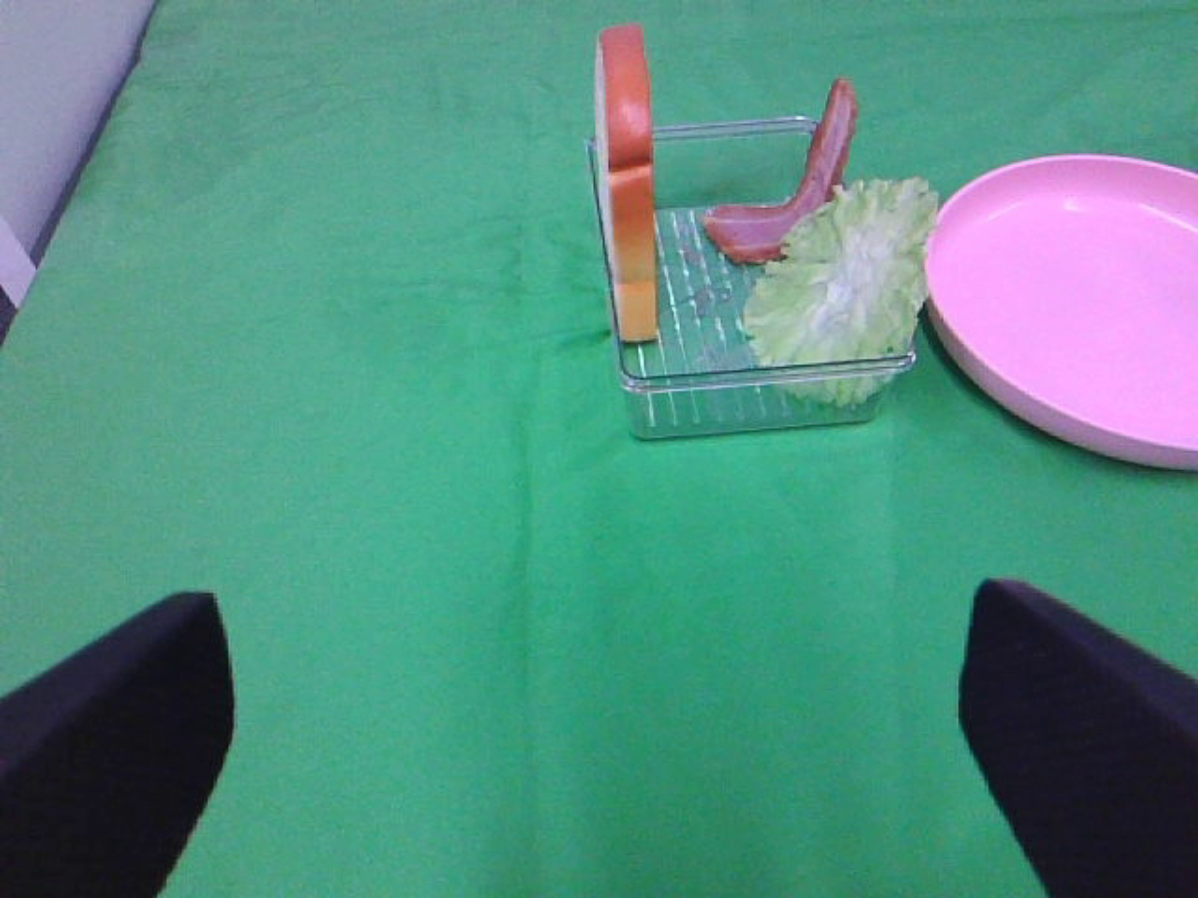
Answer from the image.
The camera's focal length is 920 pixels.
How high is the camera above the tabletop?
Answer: It's 357 millimeters up.
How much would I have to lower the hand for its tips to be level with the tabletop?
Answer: The drop is 243 millimeters.
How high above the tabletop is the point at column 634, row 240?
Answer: Its height is 78 millimeters.
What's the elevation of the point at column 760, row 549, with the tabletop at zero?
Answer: Its height is 0 millimeters.
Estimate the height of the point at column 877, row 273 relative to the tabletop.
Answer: It's 53 millimeters up.
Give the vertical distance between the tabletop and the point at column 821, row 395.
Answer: Its height is 25 millimeters.
